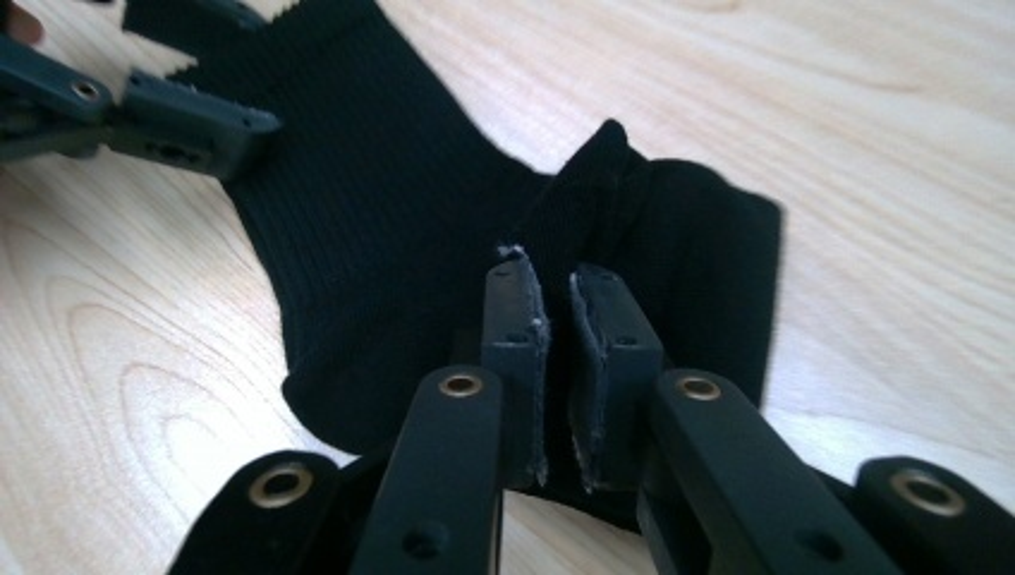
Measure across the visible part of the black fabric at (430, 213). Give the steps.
Physical span ≈ 14.1 cm
Edge pixels: (252, 237), (717, 175)
Apparent span = √((717 - 252)² + (237 - 175)²) = 469 px
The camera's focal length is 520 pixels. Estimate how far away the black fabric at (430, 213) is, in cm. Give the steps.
Depth = focal length × physical span / apparent span = 520 × 14.1 / 469 = 15.6 cm
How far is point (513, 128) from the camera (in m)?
0.17
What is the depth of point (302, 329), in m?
0.14
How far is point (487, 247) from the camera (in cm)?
14.7
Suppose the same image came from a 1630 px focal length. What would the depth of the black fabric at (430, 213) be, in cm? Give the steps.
Depth = focal length × physical span / apparent span = 1630 × 14.1 / 469 = 49.0 cm
